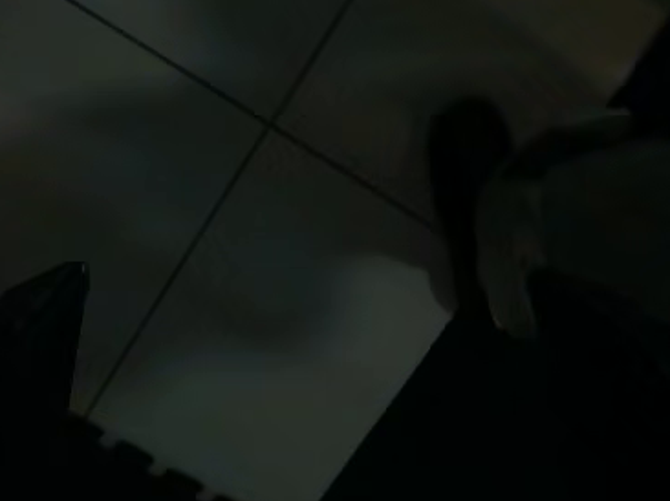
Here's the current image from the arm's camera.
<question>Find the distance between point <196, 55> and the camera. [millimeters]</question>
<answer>Close to 557 mm.</answer>
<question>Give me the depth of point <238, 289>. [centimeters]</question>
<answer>Approximately 61.0 cm.</answer>
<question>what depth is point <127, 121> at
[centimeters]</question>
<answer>56.4 cm or so.</answer>
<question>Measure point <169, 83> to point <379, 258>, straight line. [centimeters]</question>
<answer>About 22.3 cm.</answer>
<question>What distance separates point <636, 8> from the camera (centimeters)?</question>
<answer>It's about 57.6 cm away.</answer>
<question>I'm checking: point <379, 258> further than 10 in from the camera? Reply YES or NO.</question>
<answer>YES</answer>
